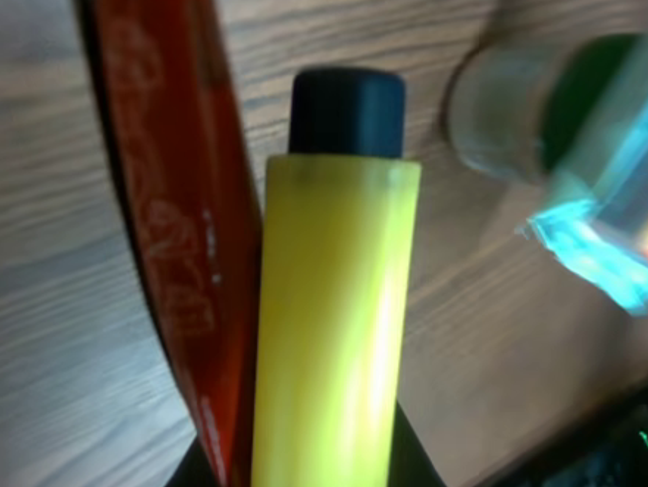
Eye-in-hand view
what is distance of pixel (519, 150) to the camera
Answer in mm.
213 mm

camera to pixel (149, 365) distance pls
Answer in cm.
22.2 cm

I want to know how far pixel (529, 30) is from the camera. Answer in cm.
25.9 cm

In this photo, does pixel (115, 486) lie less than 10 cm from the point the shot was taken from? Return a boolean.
false

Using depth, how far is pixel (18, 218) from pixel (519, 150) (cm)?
20.9 cm

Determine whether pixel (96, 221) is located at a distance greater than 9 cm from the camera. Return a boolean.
true

